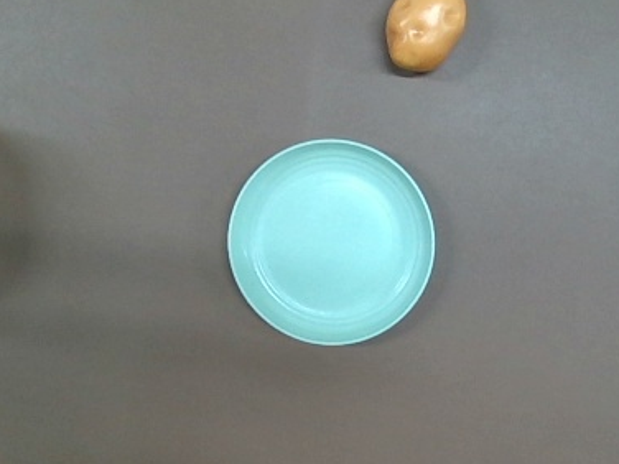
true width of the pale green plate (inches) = 8
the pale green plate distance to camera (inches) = 24
